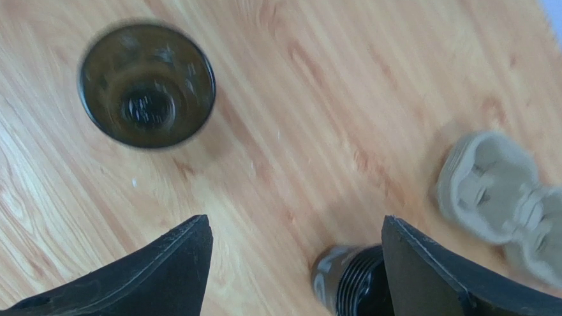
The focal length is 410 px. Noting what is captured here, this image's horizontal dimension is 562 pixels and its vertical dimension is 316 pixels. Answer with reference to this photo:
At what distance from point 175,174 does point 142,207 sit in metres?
0.04

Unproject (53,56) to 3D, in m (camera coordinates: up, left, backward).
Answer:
(0.084, 0.188, -0.353)

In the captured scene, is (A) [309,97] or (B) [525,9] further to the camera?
(B) [525,9]

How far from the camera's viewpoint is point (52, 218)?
1.129 feet

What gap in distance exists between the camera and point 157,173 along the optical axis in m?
0.37

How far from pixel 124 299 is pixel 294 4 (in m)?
0.39

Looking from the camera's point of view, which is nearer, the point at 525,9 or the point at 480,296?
the point at 480,296

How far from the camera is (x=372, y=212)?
17.21 inches

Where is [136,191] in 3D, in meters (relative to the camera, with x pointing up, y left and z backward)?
(-0.030, 0.127, -0.365)

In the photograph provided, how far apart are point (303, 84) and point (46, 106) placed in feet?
0.76

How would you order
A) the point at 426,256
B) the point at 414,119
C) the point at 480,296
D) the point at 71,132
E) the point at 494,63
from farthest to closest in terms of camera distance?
the point at 494,63 > the point at 414,119 > the point at 71,132 > the point at 426,256 > the point at 480,296

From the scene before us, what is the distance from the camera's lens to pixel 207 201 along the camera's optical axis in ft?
1.26

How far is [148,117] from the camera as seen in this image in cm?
37.0

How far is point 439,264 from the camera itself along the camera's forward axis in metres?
0.09

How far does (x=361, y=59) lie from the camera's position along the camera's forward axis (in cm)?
44.4

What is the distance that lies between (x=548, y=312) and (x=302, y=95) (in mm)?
372

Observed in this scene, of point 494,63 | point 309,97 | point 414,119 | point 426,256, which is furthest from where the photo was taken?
point 494,63

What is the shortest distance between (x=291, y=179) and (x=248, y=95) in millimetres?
92

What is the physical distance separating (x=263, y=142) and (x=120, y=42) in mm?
159

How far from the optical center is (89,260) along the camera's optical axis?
0.35 metres

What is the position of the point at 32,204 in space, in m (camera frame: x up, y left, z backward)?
(-0.038, 0.202, -0.340)

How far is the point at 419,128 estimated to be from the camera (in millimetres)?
462

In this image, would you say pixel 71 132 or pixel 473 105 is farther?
pixel 473 105
